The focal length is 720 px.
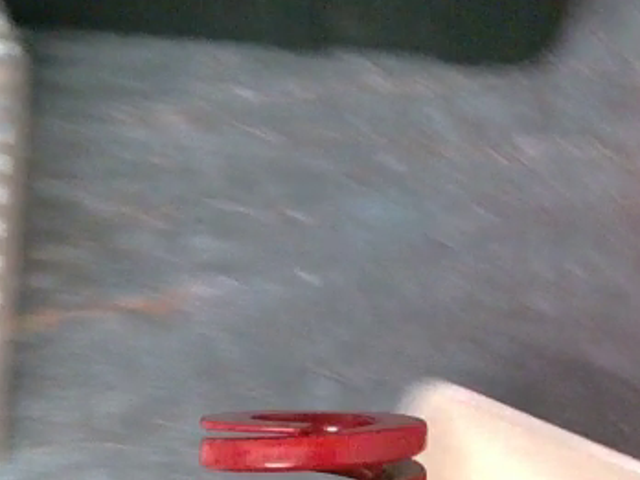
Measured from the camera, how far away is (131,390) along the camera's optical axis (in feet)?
0.824

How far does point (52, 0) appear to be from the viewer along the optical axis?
1.029 feet

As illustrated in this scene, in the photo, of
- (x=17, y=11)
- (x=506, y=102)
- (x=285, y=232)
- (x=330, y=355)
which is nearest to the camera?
(x=330, y=355)

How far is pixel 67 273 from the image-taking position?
27.6cm

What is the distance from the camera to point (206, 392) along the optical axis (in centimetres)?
25.0

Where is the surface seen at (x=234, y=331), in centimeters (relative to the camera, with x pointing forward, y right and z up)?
(26.1, -3.2, -3.4)

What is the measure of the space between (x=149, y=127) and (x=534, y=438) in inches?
7.75

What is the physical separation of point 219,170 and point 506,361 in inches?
5.33

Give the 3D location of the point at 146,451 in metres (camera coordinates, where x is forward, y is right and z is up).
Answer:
(0.240, -0.061, -0.074)

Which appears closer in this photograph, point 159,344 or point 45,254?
point 159,344

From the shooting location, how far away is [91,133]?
12.10 inches

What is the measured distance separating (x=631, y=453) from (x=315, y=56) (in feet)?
0.665

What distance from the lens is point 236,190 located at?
290mm

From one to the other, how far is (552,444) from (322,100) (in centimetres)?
16.6

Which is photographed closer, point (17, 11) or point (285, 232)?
point (285, 232)

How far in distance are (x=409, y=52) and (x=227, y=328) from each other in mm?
141

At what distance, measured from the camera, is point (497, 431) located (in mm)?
237

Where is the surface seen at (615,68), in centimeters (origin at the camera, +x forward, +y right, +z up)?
(31.0, 12.2, 7.0)

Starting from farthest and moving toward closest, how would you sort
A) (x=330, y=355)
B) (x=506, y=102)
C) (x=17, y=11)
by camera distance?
(x=17, y=11)
(x=506, y=102)
(x=330, y=355)

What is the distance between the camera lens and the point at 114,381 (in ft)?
0.831

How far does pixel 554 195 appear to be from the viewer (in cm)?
28.2

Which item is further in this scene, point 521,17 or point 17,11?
point 17,11

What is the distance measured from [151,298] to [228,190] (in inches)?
2.15
